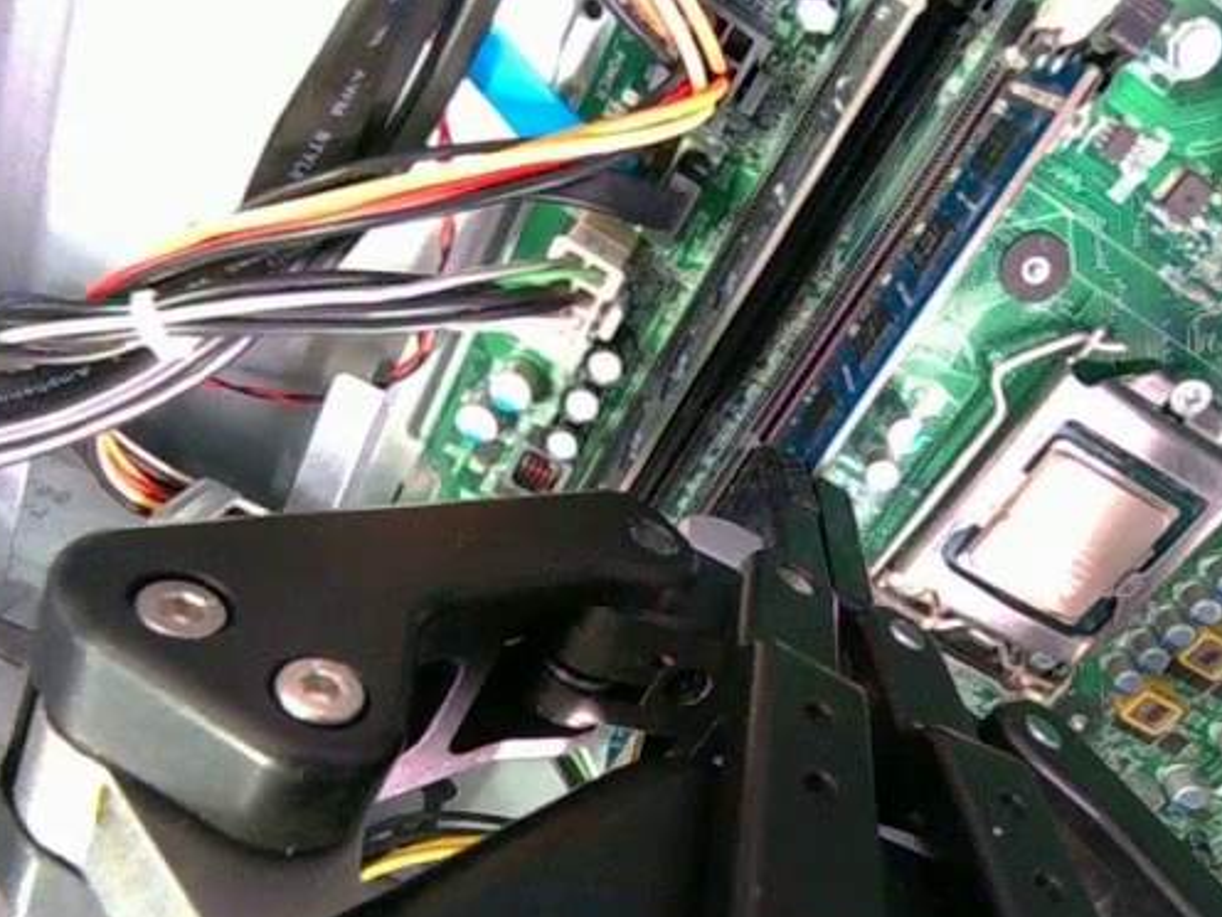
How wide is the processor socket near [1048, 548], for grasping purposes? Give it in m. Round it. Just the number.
0.06

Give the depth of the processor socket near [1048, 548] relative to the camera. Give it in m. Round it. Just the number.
0.19

